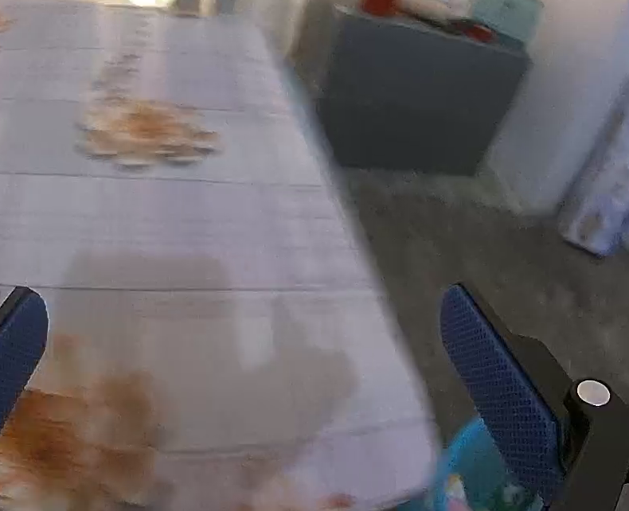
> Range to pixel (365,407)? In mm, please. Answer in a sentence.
The depth of pixel (365,407) is 241 millimeters.
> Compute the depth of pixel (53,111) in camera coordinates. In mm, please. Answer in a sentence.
The range from the camera to pixel (53,111) is 315 millimeters.
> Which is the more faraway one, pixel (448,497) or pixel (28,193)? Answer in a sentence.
Of the two, pixel (448,497) and pixel (28,193), the farther is pixel (448,497).
